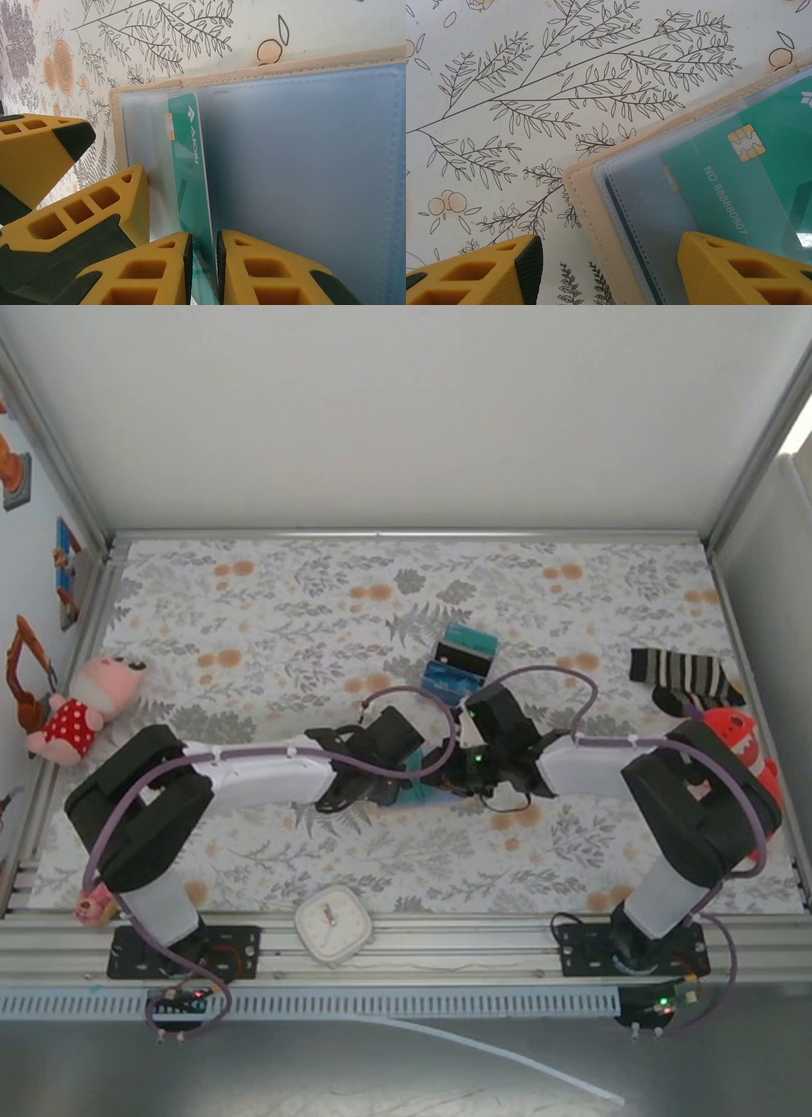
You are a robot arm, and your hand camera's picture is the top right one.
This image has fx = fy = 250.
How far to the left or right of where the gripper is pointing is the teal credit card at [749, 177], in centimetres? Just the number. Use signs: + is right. 5
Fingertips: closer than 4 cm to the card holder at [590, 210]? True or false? true
